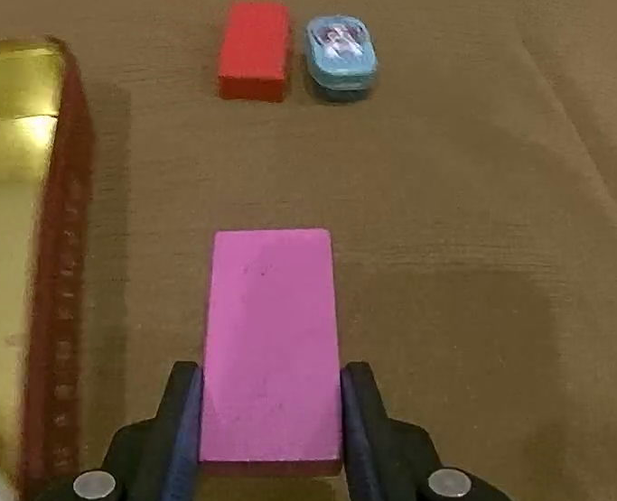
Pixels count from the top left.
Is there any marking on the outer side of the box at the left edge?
Yes, a column of faint, blurry letter-like marks runs along its reddish-brown side.

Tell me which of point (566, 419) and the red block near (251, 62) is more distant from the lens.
The red block near (251, 62)

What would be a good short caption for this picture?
Gripper holding a pink block

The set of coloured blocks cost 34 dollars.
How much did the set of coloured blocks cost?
34 dollars

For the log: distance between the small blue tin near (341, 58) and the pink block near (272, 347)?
14.8 cm

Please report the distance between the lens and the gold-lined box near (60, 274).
16.3 cm

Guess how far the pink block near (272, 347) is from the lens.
12.1 cm

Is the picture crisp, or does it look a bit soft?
A bit soft and grainy

